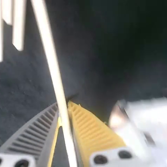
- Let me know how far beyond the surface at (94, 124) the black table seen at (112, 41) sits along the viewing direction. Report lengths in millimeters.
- 46 millimeters.
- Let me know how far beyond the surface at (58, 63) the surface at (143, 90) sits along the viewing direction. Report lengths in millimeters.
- 28 millimeters.
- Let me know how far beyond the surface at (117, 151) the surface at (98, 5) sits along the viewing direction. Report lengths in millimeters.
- 55 millimeters.
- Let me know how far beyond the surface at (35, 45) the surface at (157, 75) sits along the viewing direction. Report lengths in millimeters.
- 30 millimeters.
